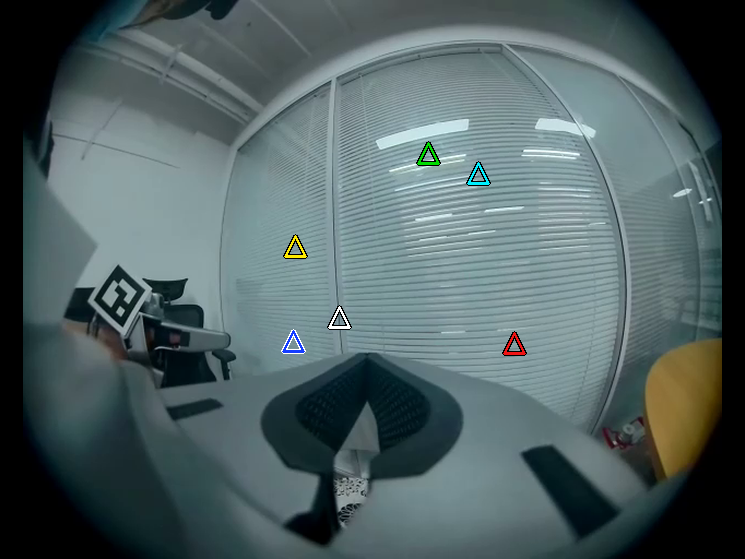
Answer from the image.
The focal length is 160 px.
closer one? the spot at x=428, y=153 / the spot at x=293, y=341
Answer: spot at x=428, y=153
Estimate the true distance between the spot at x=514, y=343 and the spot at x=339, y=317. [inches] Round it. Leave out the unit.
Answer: 23
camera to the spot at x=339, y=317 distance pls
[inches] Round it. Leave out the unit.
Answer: 24
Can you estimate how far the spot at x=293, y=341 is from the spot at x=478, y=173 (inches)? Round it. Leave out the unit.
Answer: 39
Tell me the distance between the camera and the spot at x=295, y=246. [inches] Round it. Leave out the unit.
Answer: 27
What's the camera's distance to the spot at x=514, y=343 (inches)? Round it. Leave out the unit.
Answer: 15
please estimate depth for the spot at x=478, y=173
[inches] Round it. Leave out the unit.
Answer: 17
